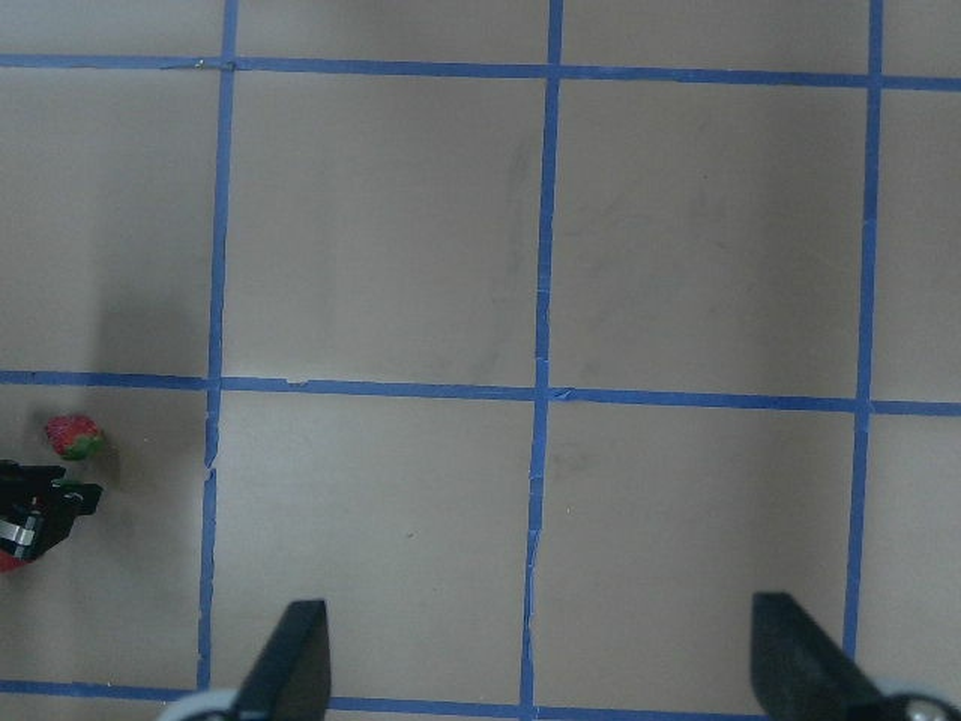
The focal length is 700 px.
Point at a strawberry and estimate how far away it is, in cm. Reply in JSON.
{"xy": [75, 436], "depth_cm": 50.1}
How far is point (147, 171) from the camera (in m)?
0.517
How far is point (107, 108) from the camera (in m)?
0.517
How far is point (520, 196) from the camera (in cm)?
51.3
